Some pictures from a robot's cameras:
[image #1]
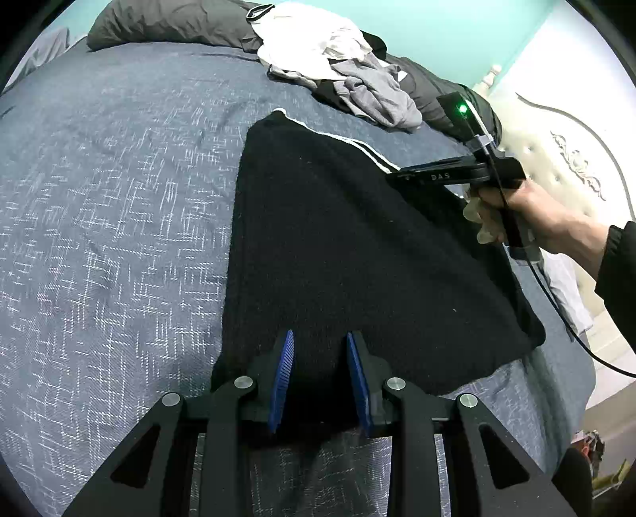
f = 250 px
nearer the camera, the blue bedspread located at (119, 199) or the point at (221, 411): The point at (221, 411)
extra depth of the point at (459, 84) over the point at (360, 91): 357 millimetres
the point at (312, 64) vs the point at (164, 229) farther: The point at (312, 64)
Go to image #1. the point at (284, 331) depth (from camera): 116 millimetres
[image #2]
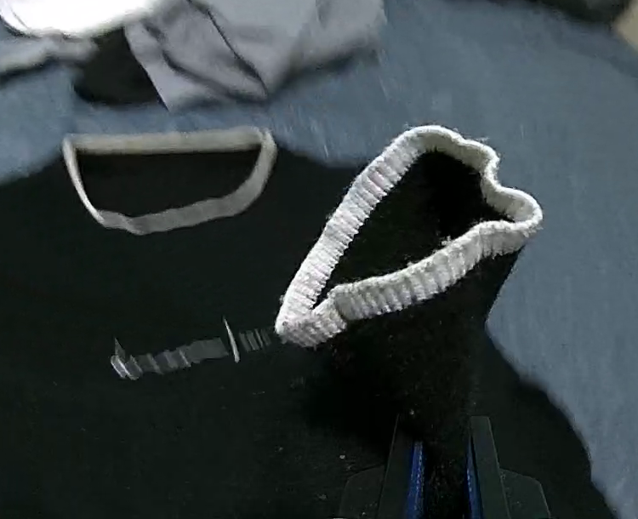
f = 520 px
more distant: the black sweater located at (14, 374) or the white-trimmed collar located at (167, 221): The white-trimmed collar
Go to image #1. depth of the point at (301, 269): 147 millimetres
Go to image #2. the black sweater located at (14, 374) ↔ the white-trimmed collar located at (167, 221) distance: 152 millimetres
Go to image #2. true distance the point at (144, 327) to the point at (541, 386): 273 millimetres
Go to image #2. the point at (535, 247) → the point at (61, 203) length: 394 millimetres
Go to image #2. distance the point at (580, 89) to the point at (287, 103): 465 millimetres
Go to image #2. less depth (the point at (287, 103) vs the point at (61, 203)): The point at (61, 203)
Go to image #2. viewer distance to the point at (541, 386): 344 millimetres
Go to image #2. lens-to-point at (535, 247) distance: 443 millimetres
